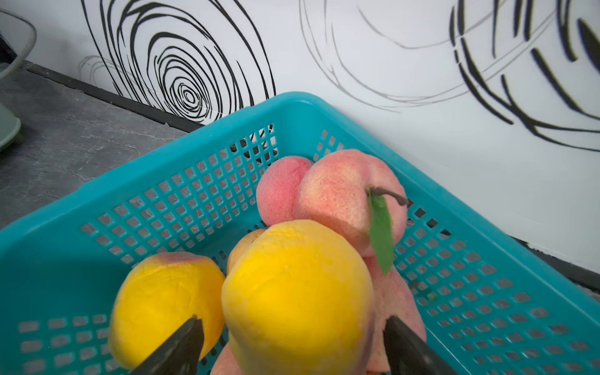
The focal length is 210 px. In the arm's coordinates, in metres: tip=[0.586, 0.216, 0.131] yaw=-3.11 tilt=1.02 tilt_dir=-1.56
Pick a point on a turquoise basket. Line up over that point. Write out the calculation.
Turquoise basket: pixel (162, 211)
Where the gripper would land: (294, 305)
Offset right in the image: about -0.107 m
Offset up in the image: about 0.066 m
Image right, in the arm's axes = (cos(yaw), sin(yaw)) = (cos(-3.11), sin(-3.11)) = (-1.000, -0.032)
Image up, in the arm's axes = (-sin(yaw), cos(yaw)) = (0.032, -1.000)
Move = offset right * image right + offset up * image up = -0.107 * (-1.000, -0.032) + 0.066 * (0.032, -1.000) = (0.109, -0.063) m
Goal = tip + move = (0.586, 0.216) + (0.109, -0.063) = (0.695, 0.153) m
Distance to move = sqrt(0.109^2 + (-0.063)^2) = 0.126 m
Lined up already (within 0.02 m)? 0.126 >= 0.02, so no
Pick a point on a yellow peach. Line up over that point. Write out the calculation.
Yellow peach: pixel (299, 285)
Where the gripper would land: (294, 305)
Offset right in the image: about 0.001 m
Offset up in the image: about 0.006 m
Image right, in the arm's axes = (cos(yaw), sin(yaw)) = (cos(-3.11), sin(-3.11)) = (-1.000, -0.032)
Image up, in the arm's axes = (-sin(yaw), cos(yaw)) = (0.032, -1.000)
Move = offset right * image right + offset up * image up = 0.001 * (-1.000, -0.032) + 0.006 * (0.032, -1.000) = (-0.001, -0.006) m
Goal = tip + move = (0.586, 0.216) + (-0.001, -0.006) = (0.585, 0.210) m
Distance to move = sqrt((-0.001)^2 + (-0.006)^2) = 0.006 m
Lined up already (within 0.02 m)? 0.006 < 0.02, so yes
